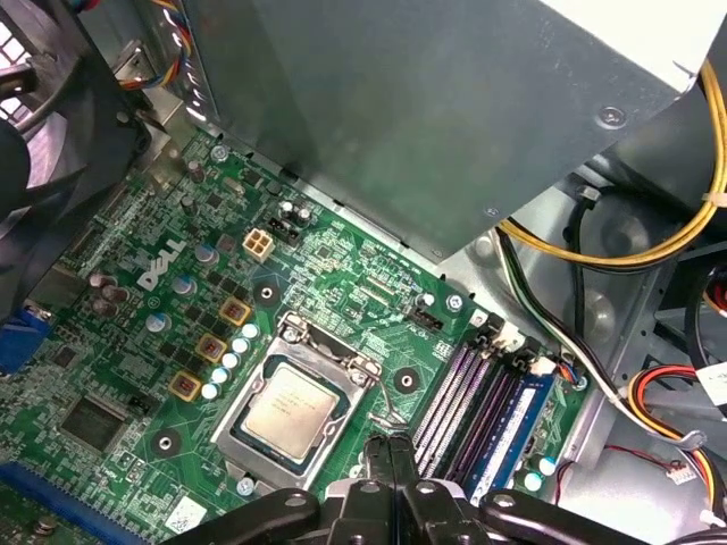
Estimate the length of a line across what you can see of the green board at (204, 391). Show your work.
Real size ≈ 15.8 cm
Edge pixels: (120, 522), (323, 207)
Size in pixels = √((323 − 120)² + (522 − 207)²) = 375 px
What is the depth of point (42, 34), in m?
0.123
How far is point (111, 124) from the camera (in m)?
0.140
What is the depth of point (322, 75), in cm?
14.0
